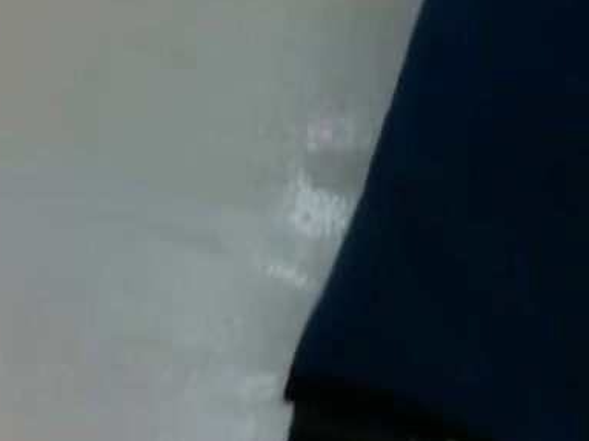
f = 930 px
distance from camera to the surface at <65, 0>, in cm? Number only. 21.3
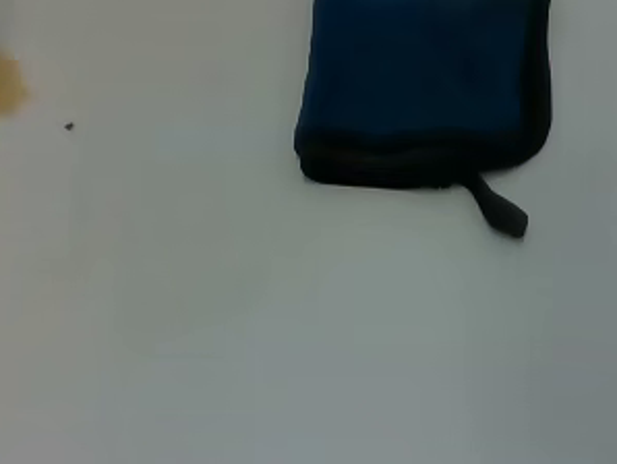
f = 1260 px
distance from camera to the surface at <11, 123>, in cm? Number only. 59.1
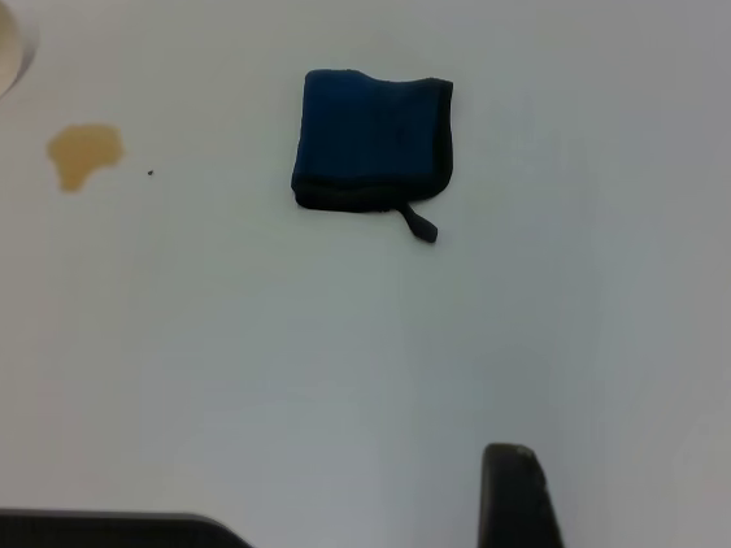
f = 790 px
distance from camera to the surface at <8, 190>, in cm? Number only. 56.8
